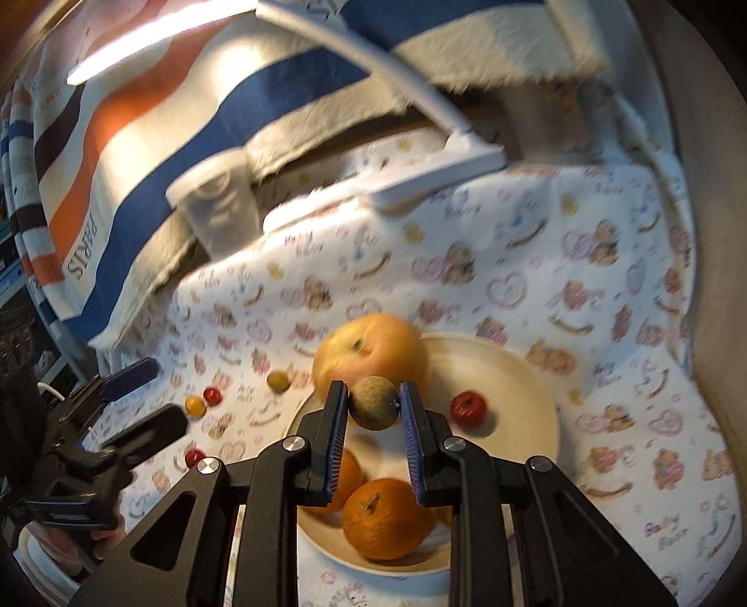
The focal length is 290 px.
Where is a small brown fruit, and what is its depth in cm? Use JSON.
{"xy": [375, 403], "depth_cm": 12.1}
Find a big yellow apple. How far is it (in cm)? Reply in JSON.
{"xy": [369, 355], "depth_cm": 17.5}
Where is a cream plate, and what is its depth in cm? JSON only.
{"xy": [523, 369], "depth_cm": 18.8}
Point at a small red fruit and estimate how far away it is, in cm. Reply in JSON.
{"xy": [468, 407], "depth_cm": 17.9}
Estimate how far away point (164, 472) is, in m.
0.23
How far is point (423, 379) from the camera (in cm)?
18.5
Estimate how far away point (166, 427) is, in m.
0.11
